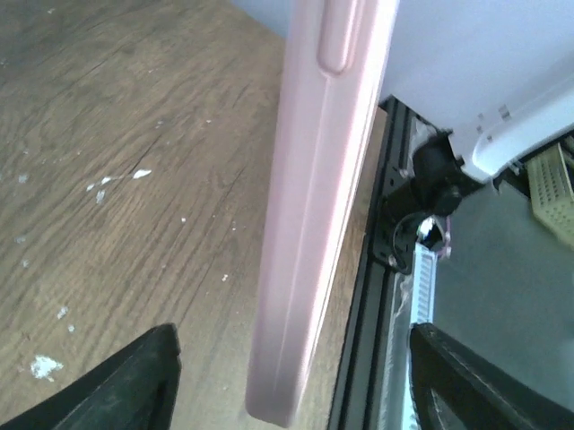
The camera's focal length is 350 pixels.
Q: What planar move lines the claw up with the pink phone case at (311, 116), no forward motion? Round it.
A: Right by 0 cm, up by 6 cm.
